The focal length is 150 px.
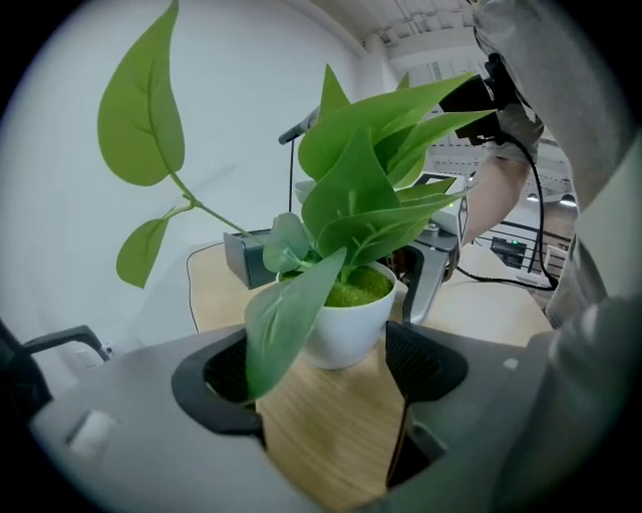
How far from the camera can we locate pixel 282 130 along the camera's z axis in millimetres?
672

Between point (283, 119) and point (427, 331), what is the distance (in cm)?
101.1

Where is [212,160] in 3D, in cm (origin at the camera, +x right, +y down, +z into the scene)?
(-46.4, -39.4, 49.6)

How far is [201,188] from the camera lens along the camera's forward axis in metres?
0.50

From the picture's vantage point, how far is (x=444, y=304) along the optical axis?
196 millimetres

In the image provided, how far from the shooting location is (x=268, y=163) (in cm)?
67.7

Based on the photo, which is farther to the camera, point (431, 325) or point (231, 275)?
point (231, 275)

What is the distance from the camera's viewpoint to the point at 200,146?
0.44 metres

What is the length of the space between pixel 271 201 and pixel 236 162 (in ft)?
0.84

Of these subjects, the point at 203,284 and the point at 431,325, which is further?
the point at 203,284

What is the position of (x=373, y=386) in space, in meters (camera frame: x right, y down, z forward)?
(0.042, 0.109, 0.097)

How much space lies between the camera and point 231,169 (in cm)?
56.4

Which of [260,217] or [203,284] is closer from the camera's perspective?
[203,284]

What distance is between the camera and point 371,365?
117mm

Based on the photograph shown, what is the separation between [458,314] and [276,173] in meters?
0.87

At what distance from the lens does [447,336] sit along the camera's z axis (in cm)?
6.2

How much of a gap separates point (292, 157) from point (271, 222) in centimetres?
38.3
